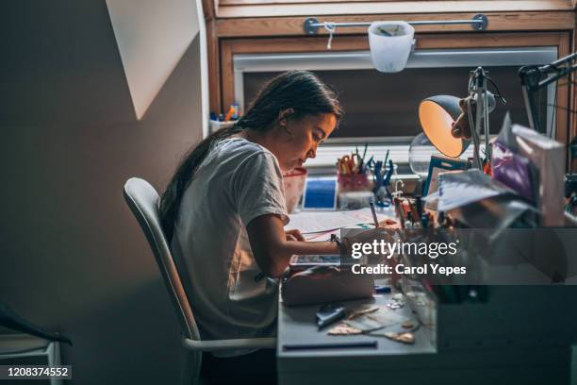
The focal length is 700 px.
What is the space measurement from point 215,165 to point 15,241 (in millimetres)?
1050

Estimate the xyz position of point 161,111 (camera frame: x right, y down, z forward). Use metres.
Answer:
(-0.40, -0.26, 2.24)

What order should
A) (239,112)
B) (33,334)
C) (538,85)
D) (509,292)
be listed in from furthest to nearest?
(239,112) → (33,334) → (538,85) → (509,292)

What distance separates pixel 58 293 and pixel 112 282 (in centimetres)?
18

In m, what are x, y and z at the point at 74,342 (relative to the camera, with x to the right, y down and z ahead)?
(-0.71, 0.50, 2.35)

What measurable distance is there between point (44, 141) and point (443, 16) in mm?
1382

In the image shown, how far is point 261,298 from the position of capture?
1.52 meters

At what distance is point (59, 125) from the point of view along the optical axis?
7.18 feet

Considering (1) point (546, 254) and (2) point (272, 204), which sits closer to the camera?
(1) point (546, 254)

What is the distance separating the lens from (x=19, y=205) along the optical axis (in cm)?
224

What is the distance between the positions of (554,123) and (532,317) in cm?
155

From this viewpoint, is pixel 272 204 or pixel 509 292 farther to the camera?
pixel 272 204

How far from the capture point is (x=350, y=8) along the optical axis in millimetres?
2451

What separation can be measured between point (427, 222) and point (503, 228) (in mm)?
218

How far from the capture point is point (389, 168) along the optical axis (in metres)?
2.26

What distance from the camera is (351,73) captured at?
2.58 m

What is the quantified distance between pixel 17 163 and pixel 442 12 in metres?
1.49

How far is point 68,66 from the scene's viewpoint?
1.95 metres

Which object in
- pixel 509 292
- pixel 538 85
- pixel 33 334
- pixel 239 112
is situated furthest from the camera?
pixel 239 112

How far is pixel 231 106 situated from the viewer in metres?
2.45

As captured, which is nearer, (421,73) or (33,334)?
(33,334)

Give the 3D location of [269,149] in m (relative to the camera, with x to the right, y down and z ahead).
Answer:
(-0.05, -0.10, 1.68)

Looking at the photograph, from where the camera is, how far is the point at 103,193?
2.27 metres
